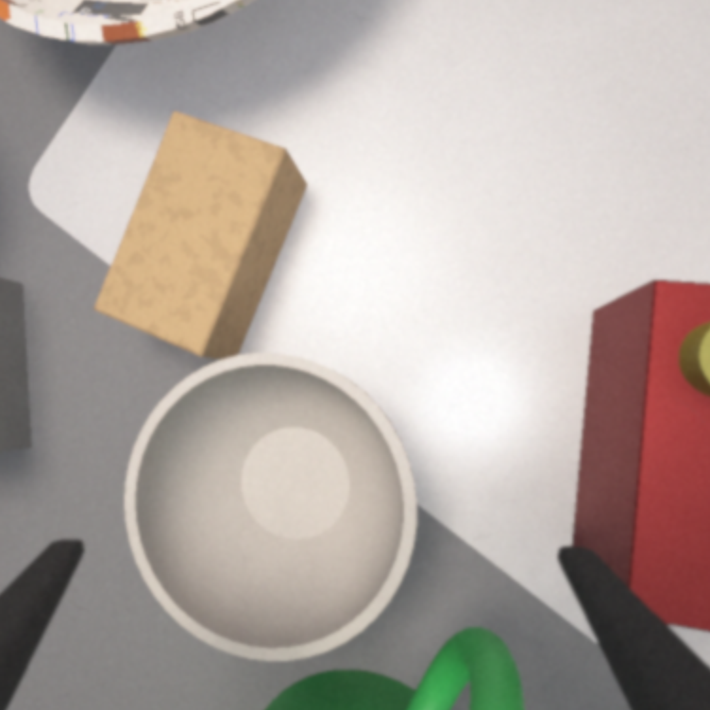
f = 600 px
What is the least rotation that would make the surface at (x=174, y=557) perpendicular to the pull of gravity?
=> 77°
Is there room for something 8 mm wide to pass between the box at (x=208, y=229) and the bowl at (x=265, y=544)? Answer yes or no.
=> No
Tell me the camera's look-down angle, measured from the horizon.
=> 82°
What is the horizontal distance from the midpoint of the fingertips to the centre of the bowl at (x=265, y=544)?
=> 25 mm
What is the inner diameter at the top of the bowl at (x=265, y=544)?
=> 74 mm
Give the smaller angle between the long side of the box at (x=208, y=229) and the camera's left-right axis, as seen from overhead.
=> 68°
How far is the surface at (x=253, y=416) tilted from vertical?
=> 44°
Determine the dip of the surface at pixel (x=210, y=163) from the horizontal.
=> 0°
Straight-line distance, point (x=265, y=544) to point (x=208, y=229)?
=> 101 mm
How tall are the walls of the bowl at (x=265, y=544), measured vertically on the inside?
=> 37 mm
